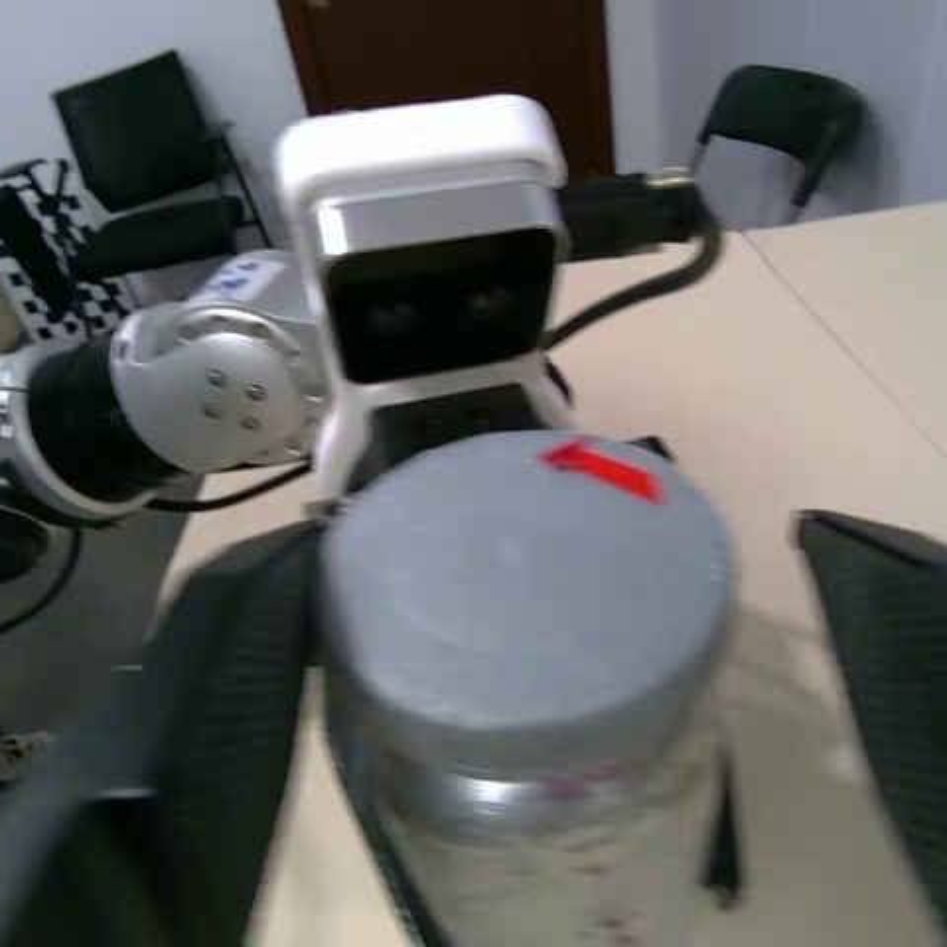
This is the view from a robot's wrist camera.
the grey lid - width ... 4.4 centimetres.
